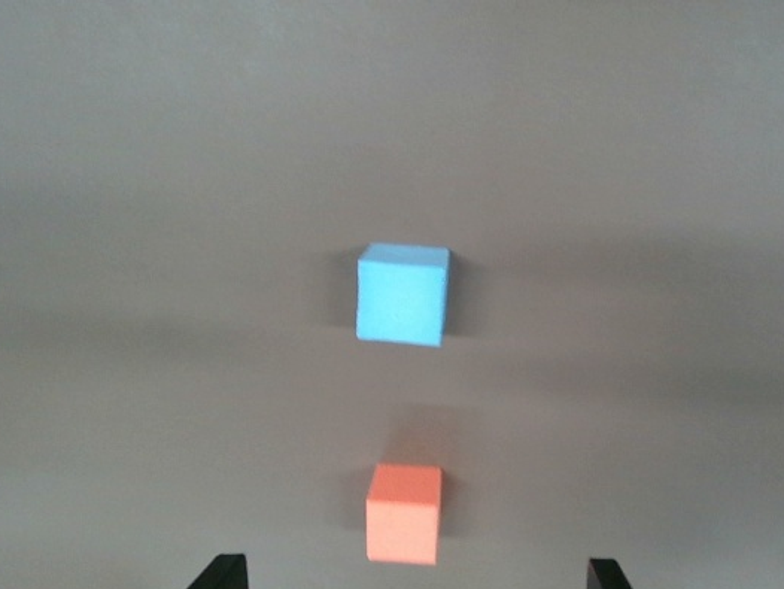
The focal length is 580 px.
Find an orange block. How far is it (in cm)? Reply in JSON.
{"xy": [403, 507], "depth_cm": 49.2}
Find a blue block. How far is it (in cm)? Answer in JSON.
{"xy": [403, 279], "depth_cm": 41.1}
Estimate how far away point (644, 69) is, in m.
0.404
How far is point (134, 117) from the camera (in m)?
0.424
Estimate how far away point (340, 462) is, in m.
0.543
